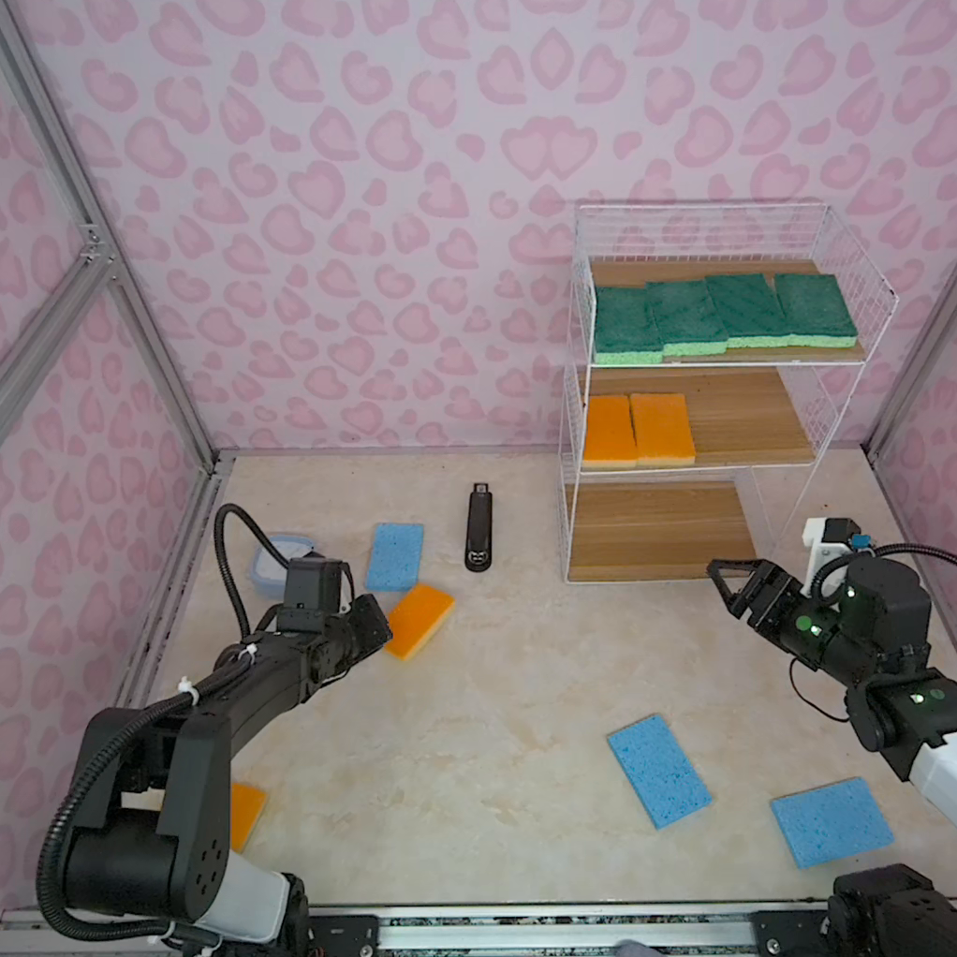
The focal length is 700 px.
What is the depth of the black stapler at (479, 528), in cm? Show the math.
Actual size ≈ 14.9 cm
Edge pixels: (479, 483), (479, 574)
Apparent size = 574 − 483 = 91 px
Depth = focal length × actual size ÷ apparent size = 700 × 14.9 ÷ 91 = 114.6 cm
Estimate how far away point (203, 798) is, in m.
0.450
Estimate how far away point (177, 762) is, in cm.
45.9
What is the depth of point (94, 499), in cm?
95.8
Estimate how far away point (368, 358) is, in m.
1.122
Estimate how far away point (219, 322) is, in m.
1.066
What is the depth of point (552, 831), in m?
0.834
